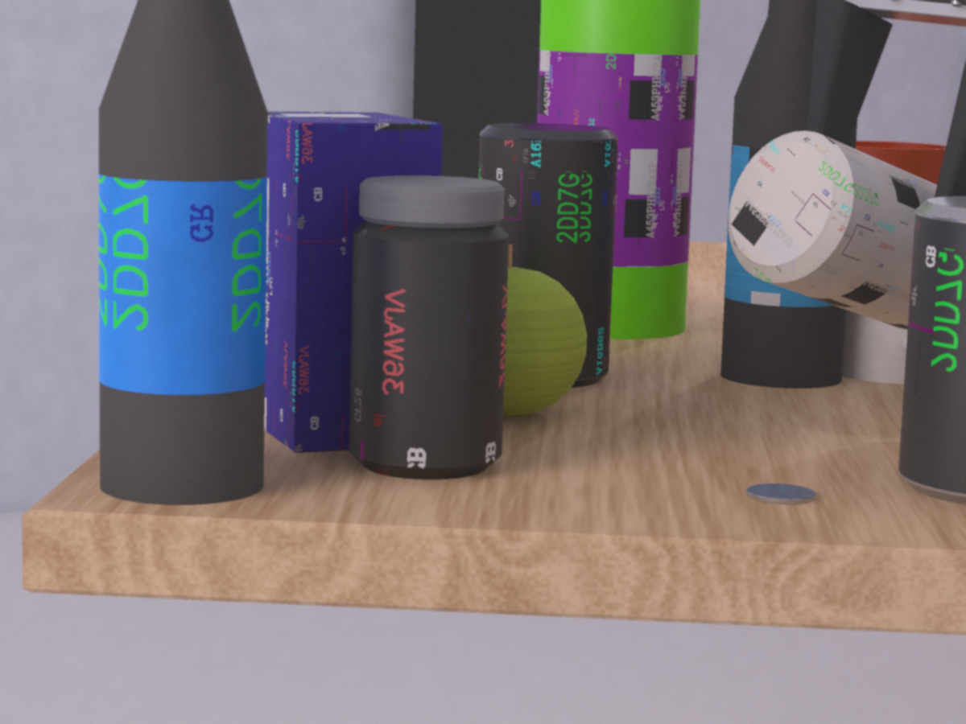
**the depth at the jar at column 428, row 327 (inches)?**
29.9 inches

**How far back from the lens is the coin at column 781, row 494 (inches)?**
29.9 inches

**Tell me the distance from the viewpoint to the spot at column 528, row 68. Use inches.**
148.9 inches

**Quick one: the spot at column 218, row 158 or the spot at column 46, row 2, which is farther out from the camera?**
the spot at column 46, row 2

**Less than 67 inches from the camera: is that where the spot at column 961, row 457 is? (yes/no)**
yes

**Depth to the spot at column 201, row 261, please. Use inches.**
28.0 inches

